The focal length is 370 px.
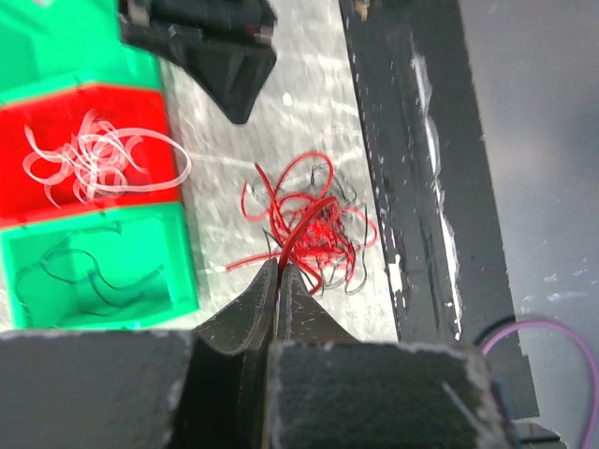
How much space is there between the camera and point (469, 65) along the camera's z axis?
368mm

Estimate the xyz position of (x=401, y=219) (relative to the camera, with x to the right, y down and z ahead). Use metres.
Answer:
(0.110, -0.008, 0.388)

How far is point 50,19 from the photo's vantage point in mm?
414

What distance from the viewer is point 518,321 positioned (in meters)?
0.374

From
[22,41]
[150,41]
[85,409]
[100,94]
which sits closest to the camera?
[85,409]

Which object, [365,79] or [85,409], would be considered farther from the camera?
[365,79]

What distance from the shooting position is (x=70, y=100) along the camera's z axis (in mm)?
357

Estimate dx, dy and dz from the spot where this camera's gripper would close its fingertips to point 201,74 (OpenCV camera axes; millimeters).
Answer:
(-63, -127, 111)

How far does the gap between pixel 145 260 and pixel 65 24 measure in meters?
0.292

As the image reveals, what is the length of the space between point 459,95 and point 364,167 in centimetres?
11.9

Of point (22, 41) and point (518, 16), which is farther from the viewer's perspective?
point (22, 41)

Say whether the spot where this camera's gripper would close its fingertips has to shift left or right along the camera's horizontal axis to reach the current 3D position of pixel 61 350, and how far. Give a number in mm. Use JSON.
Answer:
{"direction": "left", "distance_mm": 16}

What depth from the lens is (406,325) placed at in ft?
1.291

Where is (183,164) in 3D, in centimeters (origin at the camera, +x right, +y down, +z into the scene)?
(-13.2, -7.2, 42.1)

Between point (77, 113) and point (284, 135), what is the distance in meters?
0.222

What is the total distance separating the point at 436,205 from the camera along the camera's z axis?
1.250 ft

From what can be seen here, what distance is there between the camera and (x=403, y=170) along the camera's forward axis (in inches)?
15.16

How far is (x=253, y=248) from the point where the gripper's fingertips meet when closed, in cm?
26.9

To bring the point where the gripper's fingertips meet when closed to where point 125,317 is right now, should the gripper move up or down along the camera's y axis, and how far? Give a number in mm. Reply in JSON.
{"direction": "down", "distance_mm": 74}

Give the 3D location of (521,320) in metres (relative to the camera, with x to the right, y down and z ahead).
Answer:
(0.230, 0.096, 0.373)

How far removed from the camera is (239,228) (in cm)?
41.6

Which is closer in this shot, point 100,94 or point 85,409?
point 85,409

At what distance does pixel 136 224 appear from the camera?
42.9 centimetres

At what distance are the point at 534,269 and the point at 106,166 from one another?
18.84 inches

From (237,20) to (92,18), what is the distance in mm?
297

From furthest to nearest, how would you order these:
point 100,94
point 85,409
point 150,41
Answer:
point 100,94 > point 150,41 > point 85,409

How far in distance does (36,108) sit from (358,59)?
1.093 feet
